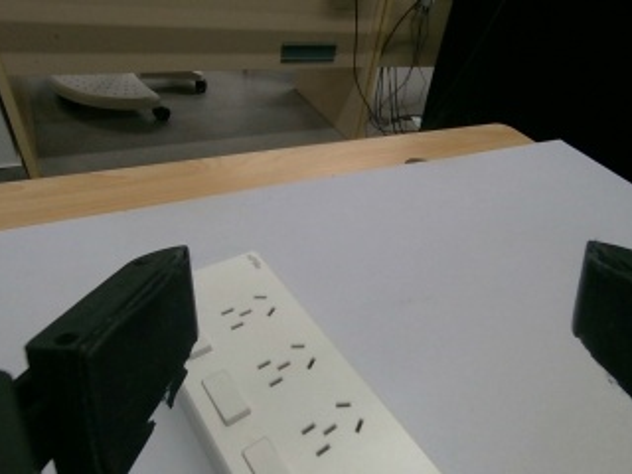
Along the camera's viewing axis, the white power strip near <293, 394> is 9.1 inches out.
Of point <245, 392> and point <512, 170>, the camera is farther from point <512, 170>.
The range from the camera to point <352, 354> is 11.2 inches.
From where the picture was taken, the pale grey worktop near <473, 237> is about 15.9 inches away.
Comparing point <4, 147> with point <245, 198>, the object at greater depth is point <4, 147>.
